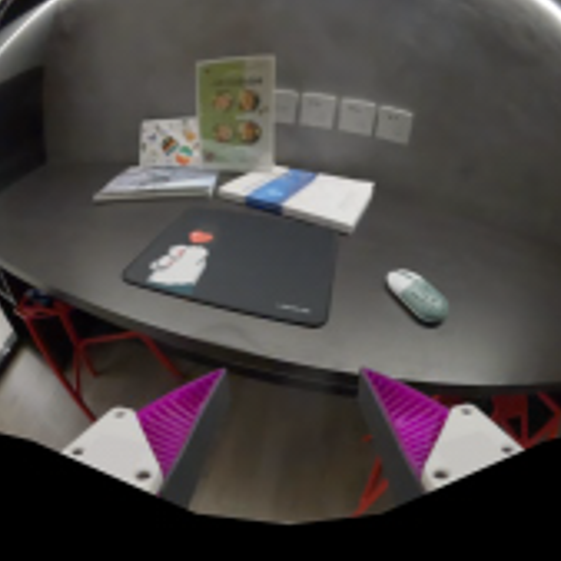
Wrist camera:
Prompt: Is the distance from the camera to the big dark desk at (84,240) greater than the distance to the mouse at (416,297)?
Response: Yes.

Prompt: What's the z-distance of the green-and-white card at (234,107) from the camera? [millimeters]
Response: Approx. 624 mm.

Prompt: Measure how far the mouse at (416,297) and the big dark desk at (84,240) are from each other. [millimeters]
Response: Approx. 560 mm.

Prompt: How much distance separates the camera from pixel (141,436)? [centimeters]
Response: Approx. 8.4 cm.

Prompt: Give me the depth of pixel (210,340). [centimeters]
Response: Approx. 31.0 cm.

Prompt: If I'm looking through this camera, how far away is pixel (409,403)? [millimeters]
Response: Approx. 111 mm.

